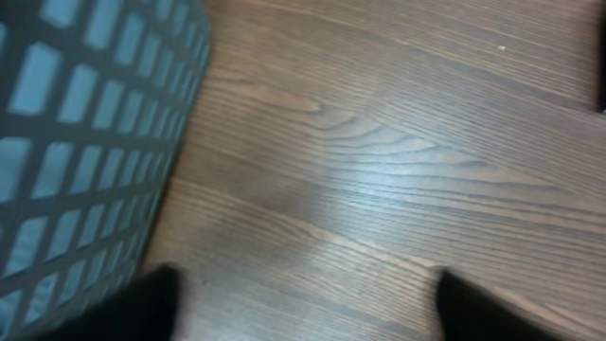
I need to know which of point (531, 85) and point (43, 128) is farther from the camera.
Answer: point (531, 85)
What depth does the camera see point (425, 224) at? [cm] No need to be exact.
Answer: 32 centimetres
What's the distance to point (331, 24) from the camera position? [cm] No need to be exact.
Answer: 33 centimetres
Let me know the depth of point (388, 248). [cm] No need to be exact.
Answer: 32 centimetres
